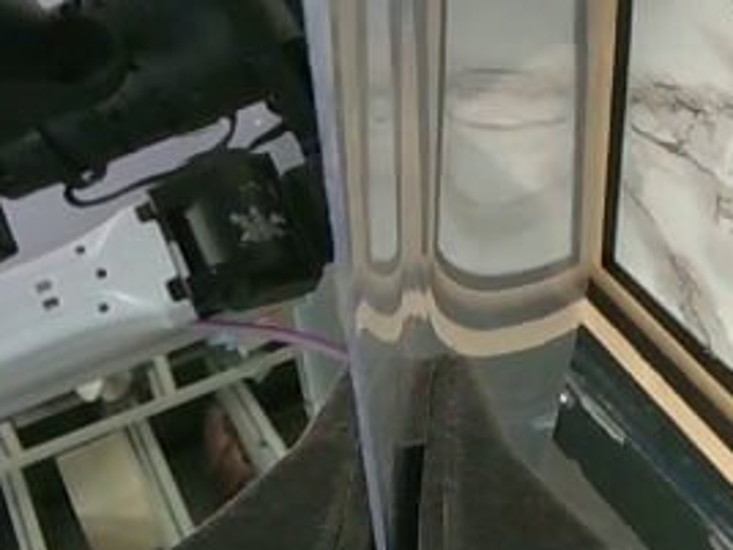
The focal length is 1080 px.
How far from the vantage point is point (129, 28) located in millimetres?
351

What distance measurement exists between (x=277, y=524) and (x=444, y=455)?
20 millimetres

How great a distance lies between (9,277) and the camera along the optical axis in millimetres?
578

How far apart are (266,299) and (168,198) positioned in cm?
7.6

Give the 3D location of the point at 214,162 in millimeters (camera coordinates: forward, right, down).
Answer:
(599, -83, -62)

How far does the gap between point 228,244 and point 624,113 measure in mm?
255

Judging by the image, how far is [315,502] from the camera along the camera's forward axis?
0.091m

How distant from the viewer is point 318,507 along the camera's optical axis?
89mm

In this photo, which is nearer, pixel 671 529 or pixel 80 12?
pixel 80 12

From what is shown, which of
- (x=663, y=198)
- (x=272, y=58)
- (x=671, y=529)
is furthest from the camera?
(x=671, y=529)

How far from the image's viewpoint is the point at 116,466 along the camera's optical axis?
2.833 meters

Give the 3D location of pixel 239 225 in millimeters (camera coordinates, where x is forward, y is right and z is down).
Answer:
(591, -68, -27)

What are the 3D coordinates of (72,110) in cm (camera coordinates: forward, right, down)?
(35.1, -9.4, -5.3)

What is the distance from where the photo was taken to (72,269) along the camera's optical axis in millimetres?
580

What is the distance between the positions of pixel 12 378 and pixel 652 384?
33.3 centimetres

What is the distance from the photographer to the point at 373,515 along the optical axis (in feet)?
0.288

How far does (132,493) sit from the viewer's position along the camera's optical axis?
280.8cm

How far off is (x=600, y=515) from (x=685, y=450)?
0.117 meters

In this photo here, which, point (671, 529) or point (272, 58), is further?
point (671, 529)

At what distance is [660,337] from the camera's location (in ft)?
1.396

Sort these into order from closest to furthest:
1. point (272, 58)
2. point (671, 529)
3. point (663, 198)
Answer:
point (272, 58) < point (663, 198) < point (671, 529)

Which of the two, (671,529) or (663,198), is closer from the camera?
(663,198)

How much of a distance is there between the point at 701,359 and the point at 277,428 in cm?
253.6
